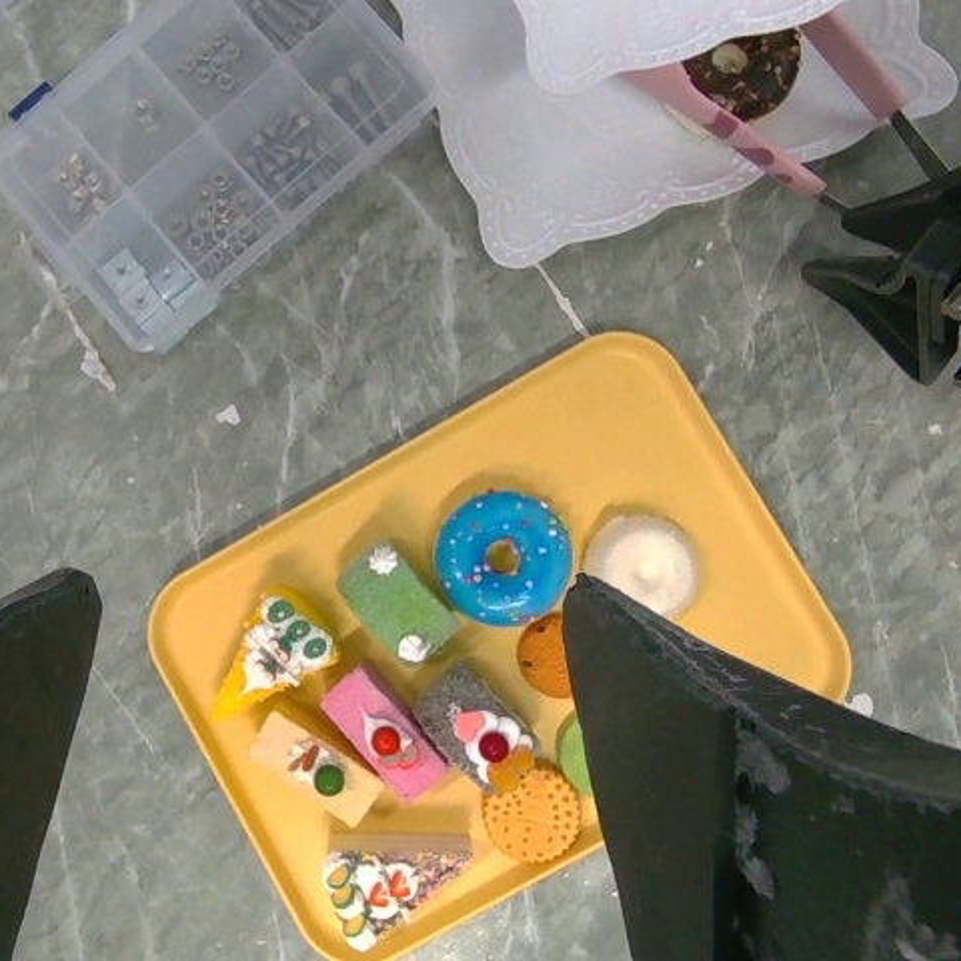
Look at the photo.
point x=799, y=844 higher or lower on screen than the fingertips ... lower
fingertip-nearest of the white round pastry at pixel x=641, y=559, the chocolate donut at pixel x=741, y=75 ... white round pastry
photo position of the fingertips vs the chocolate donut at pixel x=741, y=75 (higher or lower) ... lower
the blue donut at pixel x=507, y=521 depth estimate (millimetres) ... 420
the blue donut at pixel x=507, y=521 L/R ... right
